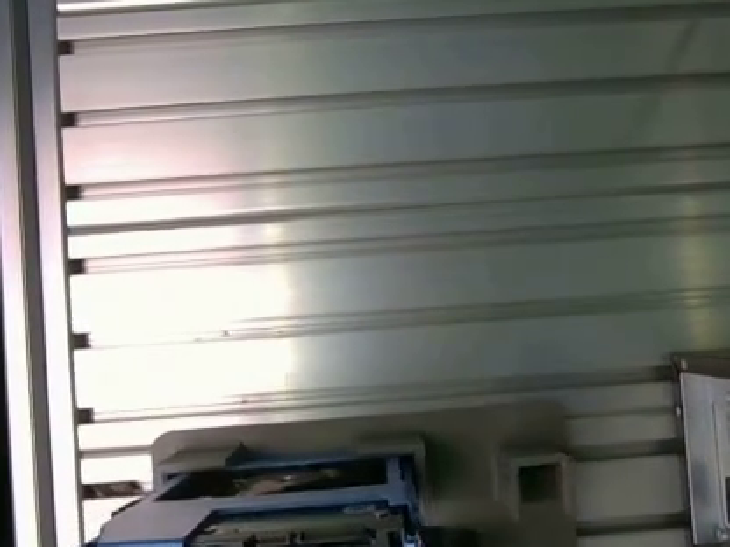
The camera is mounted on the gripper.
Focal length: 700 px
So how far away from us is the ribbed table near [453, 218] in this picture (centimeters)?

37.4 centimeters

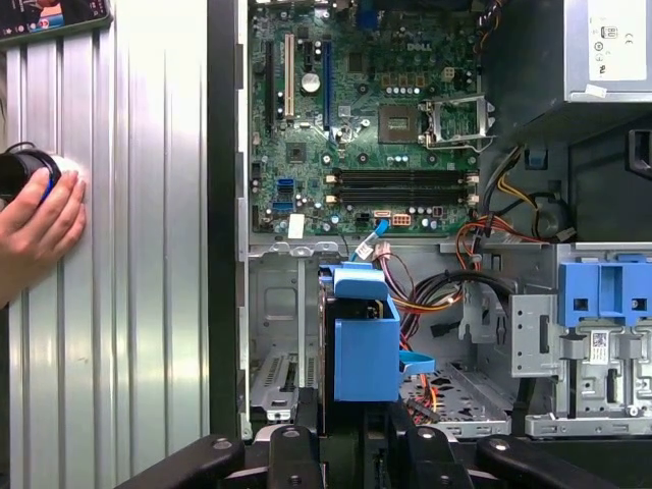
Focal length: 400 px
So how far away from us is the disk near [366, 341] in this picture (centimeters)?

11.8 centimeters

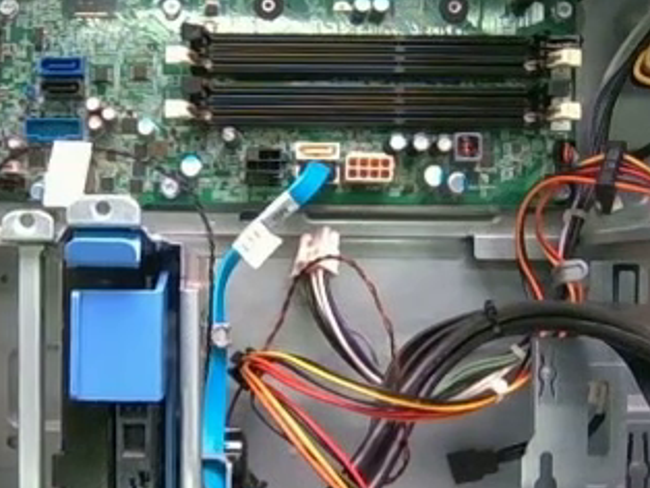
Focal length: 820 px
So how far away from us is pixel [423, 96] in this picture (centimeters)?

33.4 centimeters

